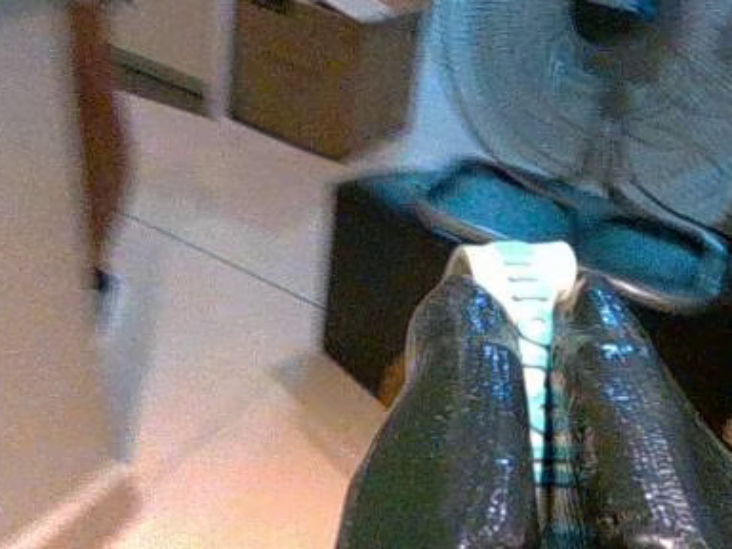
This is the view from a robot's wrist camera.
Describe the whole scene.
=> Two shiny dark gripper fingers with a pale strip between them reach in from the bottom right, in front of a black box-like object and a round fan. Pale floor tiles cover much of the left side, with a brown box-like object at the back. A blurry leg is visible near the left edge.
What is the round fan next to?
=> The fan is next to a pair of dark, rounded shapes with a teal tint on top of a black surface.
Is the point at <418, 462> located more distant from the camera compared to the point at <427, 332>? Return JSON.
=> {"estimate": false}
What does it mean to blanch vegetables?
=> Boil briefly, then cool in ice water.
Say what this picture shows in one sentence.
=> It is a blurry indoor view of a dark gripper pointing toward a black box-like object and a fan, with a pale tiled floor and part of a person's leg to the left.
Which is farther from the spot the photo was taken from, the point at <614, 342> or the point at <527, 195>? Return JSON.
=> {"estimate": "point at <527, 195>"}
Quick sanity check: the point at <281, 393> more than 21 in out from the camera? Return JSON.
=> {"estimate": true}
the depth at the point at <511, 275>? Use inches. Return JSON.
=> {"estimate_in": 4.0}
